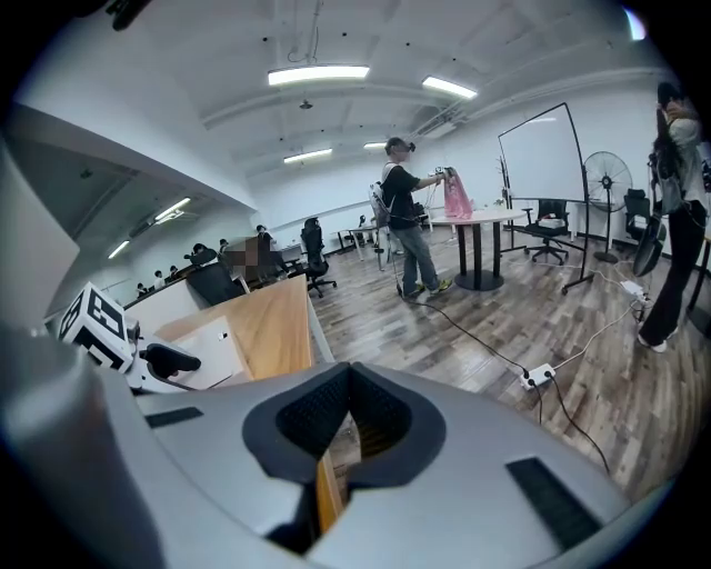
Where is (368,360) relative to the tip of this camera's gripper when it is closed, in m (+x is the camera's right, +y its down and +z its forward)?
(0.111, 0.529, 1.042)

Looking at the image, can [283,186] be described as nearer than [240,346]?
No

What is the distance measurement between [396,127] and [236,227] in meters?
5.480

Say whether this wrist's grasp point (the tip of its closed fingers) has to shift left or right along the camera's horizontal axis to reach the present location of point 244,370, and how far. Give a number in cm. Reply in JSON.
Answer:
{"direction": "left", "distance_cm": 15.0}

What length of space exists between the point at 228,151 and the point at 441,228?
6183 mm

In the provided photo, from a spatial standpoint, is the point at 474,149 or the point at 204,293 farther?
the point at 474,149

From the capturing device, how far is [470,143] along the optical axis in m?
3.082

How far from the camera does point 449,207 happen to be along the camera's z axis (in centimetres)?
149.8

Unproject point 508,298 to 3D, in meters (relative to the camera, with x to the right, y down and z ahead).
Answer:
(1.429, 0.164, 1.225)

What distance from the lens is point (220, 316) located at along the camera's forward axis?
1.917ft

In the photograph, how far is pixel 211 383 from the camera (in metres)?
0.157

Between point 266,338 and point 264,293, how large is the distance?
418 millimetres

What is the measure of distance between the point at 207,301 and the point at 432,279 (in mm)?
2188

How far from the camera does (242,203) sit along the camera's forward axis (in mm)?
3241

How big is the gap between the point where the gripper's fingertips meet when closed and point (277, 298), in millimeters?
585

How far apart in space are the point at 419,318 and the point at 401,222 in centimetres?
87.8

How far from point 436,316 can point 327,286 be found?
6.268 feet

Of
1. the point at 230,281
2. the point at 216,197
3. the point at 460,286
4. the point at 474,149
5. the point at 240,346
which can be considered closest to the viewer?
the point at 240,346

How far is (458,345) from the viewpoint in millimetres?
1017

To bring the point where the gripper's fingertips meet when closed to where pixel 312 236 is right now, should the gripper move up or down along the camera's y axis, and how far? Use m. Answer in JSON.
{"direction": "up", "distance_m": 0.676}

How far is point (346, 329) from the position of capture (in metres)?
1.580

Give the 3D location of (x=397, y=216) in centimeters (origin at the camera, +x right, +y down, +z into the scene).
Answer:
(38.7, -58.0, 142.2)

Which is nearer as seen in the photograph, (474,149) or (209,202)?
(474,149)

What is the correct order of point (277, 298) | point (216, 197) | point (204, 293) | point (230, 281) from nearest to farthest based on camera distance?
point (277, 298), point (204, 293), point (230, 281), point (216, 197)

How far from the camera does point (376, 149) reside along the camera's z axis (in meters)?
4.578

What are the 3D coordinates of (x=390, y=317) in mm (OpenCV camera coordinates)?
(352, 352, 1571)

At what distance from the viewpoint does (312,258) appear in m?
2.316
